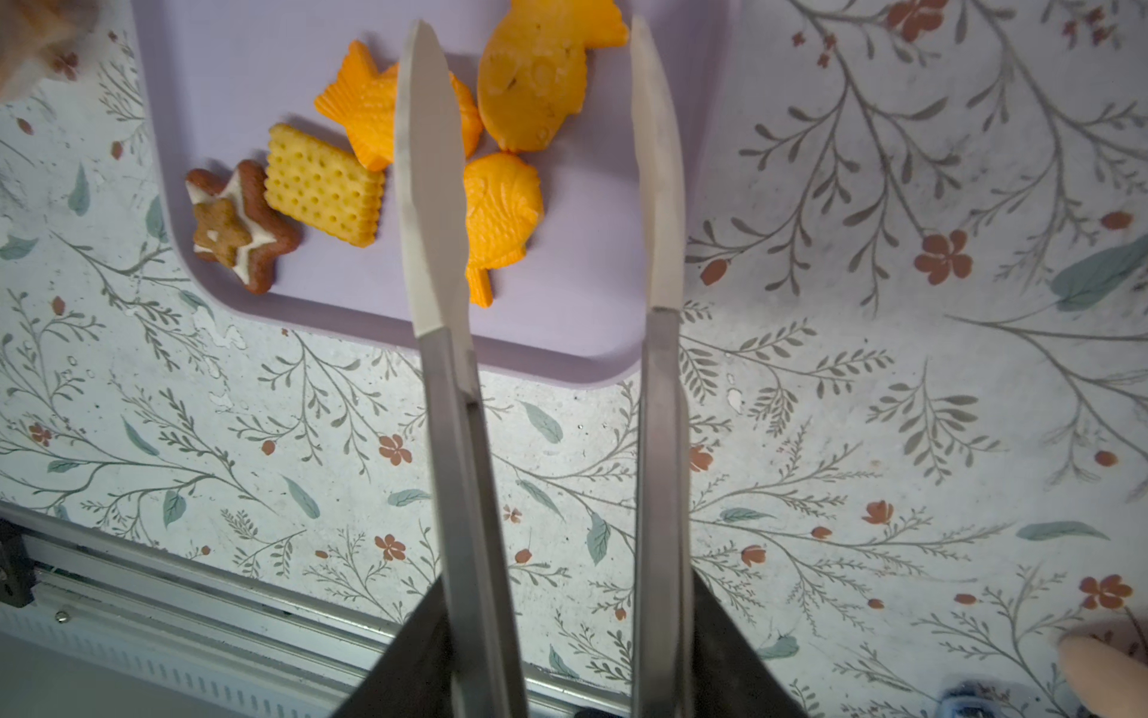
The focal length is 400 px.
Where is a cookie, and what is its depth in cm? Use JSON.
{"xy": [245, 235], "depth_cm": 16.8}
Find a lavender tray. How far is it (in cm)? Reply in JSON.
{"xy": [237, 63], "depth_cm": 16.3}
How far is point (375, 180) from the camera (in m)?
0.161
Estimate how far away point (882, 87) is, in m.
0.134
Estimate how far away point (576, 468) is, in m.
0.199
